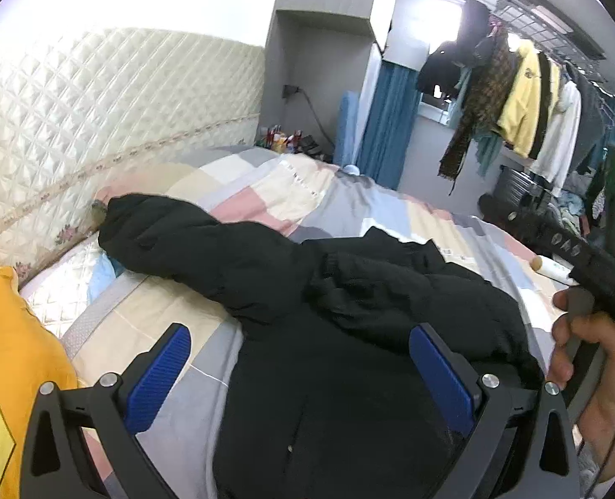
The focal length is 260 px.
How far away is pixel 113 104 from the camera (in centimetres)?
40.1

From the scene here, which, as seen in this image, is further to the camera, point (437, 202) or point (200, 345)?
point (437, 202)

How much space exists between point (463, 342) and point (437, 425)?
0.415ft

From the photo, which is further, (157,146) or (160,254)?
(157,146)

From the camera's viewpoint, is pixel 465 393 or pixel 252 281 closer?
pixel 465 393

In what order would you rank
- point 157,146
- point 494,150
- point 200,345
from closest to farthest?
point 200,345
point 157,146
point 494,150

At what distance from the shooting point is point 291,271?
0.386 metres

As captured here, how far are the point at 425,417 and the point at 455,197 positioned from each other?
2.329 metres

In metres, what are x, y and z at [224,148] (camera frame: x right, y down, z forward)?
(-0.265, -0.326, 0.762)

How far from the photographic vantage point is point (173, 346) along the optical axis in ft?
0.293

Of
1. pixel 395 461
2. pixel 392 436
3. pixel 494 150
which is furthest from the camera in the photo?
pixel 494 150

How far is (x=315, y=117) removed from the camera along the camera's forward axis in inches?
52.88

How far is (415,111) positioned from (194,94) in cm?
177.3

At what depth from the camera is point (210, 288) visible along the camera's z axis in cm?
34.1

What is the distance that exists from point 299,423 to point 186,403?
0.142 m

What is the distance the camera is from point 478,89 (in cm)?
91.8

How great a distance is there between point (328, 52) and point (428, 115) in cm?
110.1

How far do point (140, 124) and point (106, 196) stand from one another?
209mm

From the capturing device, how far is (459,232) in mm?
799

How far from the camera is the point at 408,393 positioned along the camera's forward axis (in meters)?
0.274

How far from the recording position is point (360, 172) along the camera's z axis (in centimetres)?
215.6

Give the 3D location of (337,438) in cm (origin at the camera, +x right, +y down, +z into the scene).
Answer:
(3.3, 19.9, 21.8)

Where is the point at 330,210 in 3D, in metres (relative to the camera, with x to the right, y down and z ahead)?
(0.064, -0.109, 0.716)
